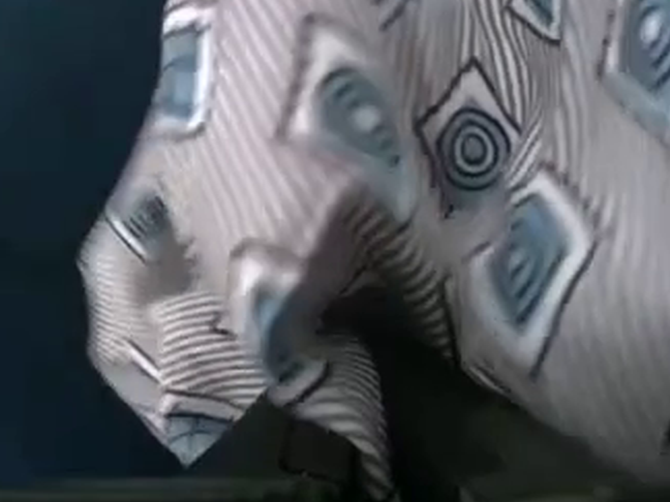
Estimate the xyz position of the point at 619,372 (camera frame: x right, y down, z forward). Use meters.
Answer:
(0.037, 0.016, 0.090)

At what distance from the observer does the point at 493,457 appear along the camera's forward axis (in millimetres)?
63

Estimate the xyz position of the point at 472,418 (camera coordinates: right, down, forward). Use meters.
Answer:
(0.014, 0.017, 0.070)

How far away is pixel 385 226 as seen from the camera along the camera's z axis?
0.090 metres

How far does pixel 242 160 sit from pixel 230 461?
41mm

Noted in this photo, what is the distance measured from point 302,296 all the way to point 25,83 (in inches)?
7.20

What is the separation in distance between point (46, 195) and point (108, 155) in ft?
0.093

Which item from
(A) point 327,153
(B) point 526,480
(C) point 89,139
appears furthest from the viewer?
(C) point 89,139

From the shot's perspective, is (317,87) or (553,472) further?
(317,87)

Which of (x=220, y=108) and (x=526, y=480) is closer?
(x=526, y=480)

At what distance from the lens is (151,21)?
228mm

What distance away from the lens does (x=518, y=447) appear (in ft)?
0.213

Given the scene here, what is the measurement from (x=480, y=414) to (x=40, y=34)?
20.2 cm

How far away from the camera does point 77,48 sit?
22.3 cm

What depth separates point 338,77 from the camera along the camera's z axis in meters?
0.088

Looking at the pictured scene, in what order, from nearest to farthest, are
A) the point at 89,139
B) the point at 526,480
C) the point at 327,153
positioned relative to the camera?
the point at 526,480 → the point at 327,153 → the point at 89,139

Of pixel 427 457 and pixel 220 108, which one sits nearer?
pixel 427 457

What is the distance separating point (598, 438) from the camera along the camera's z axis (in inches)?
3.64

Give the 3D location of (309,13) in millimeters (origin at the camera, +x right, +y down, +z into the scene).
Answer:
(-4, -32, 89)

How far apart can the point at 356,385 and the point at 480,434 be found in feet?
0.054

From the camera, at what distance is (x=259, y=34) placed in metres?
0.090

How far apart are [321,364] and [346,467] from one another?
0.068ft

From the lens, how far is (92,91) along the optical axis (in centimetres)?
23.5
